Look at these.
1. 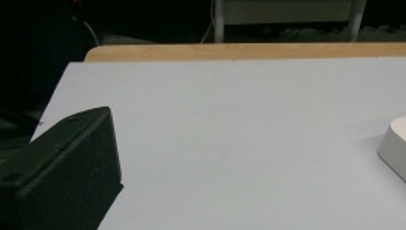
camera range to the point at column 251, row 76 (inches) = 16.4
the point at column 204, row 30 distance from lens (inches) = 77.0
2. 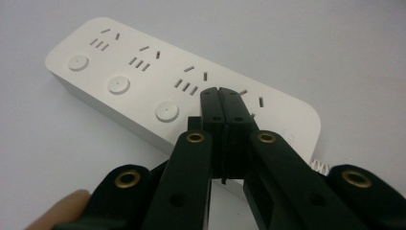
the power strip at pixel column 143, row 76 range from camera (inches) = 6.0
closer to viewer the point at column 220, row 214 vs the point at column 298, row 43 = point at column 220, row 214
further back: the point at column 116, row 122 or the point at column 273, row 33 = point at column 273, row 33
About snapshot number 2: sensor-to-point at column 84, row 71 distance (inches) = 6.2
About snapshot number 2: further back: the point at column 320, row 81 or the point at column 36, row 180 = point at column 320, row 81
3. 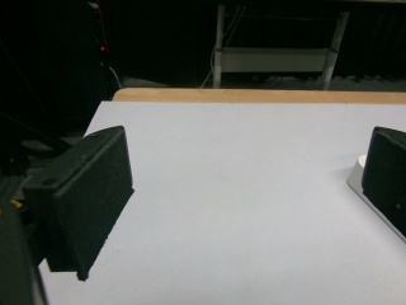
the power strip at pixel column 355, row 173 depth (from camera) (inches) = 11.1
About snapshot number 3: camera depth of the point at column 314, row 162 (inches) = 13.0
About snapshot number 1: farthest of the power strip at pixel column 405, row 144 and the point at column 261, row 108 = point at column 261, row 108
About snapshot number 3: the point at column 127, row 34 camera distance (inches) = 72.5
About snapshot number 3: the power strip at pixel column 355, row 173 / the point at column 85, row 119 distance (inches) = 62.1
